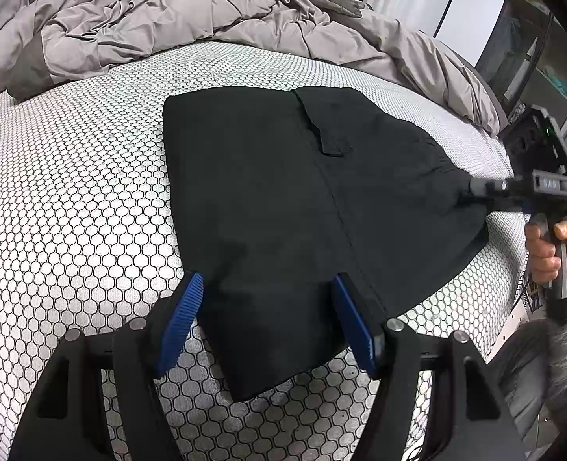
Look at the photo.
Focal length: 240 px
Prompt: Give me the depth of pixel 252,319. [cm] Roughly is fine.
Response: 12 cm

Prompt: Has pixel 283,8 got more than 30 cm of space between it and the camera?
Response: yes

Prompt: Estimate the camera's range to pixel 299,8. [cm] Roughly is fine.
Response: 53 cm

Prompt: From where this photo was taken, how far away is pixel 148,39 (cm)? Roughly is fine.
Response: 34 cm

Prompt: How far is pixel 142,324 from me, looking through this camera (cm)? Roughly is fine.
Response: 7 cm

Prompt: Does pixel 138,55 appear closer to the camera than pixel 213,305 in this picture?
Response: no

